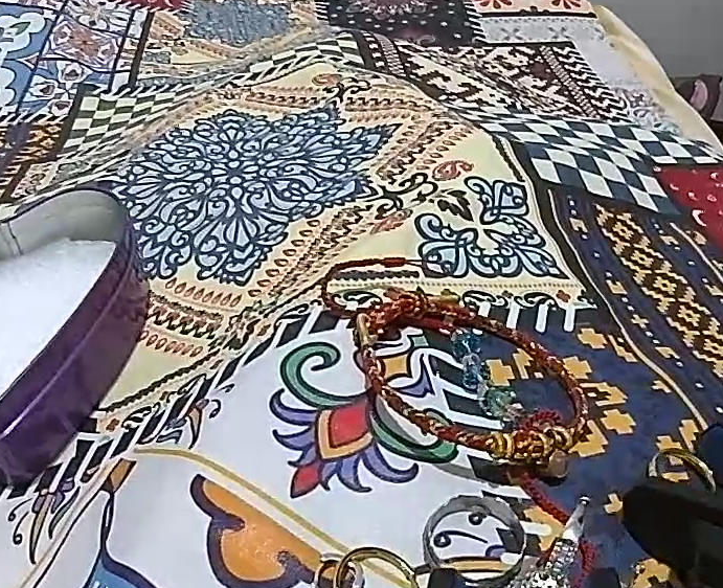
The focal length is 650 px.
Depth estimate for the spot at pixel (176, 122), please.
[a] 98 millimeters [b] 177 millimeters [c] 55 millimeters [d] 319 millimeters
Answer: [d] 319 millimeters
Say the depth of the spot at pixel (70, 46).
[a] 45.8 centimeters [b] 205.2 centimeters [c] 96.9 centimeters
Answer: [a] 45.8 centimeters
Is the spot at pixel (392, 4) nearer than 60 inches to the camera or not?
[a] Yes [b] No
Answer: [a] Yes
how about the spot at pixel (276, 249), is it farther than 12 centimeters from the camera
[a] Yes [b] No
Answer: [a] Yes
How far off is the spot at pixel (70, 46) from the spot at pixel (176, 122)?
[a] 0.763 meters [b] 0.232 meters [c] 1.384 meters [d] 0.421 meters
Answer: [b] 0.232 meters
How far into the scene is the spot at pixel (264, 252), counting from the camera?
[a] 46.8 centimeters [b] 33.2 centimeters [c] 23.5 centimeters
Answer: [c] 23.5 centimeters
